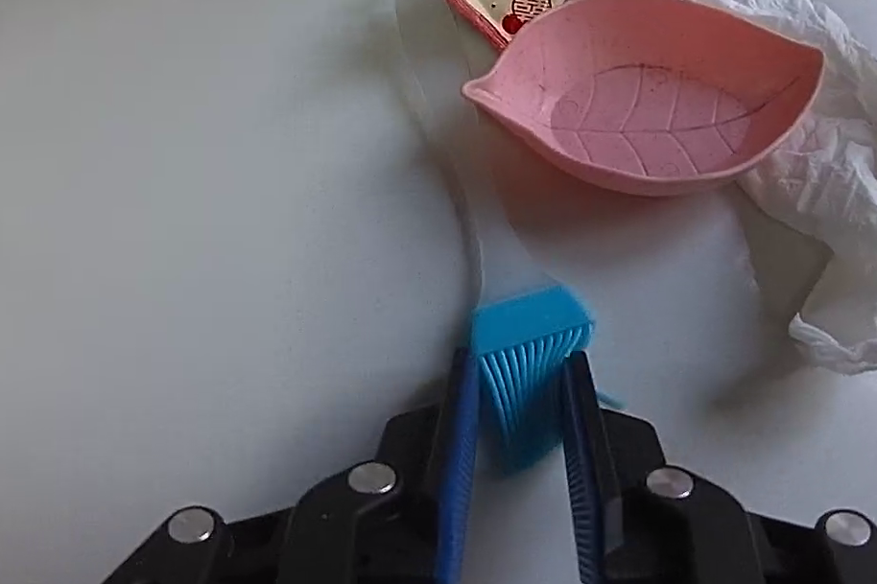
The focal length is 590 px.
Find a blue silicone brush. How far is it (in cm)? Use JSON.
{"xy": [528, 322], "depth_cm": 12.6}
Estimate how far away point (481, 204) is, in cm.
15.1
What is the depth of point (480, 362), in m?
0.117
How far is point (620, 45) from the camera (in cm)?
16.6
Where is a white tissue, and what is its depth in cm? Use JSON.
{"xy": [820, 183], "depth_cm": 13.6}
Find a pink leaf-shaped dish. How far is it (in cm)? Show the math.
Pixel: (645, 92)
Edge pixels: (514, 38), (774, 144)
Size in the image = sqrt((774 - 514)**2 + (144 - 38)**2) = 281 px
True size ~ 7.6 cm
Distance = focal length * true size / size in the image = 590 * 7.6 / 281 = 16.0 cm
